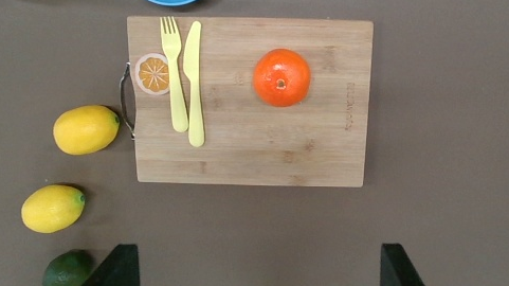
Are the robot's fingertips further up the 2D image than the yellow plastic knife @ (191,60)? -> No.
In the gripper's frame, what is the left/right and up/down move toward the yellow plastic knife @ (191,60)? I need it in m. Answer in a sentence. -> Aligning the claw with the yellow plastic knife @ (191,60) in the end effector's frame takes 0.120 meters to the left and 0.077 meters up.
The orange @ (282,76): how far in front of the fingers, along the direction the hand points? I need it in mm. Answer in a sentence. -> The forward offset of the orange @ (282,76) from the gripper's fingertips along the tool axis is 348 millimeters.
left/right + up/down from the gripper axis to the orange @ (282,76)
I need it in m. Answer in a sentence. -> The sideways and vertical offset from the gripper's axis to the orange @ (282,76) is 0.003 meters to the right and 0.058 meters up.
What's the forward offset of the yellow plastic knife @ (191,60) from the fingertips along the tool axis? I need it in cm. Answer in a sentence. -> Along the gripper's pointing direction, the yellow plastic knife @ (191,60) lies ahead of the fingertips by 39.9 centimeters.
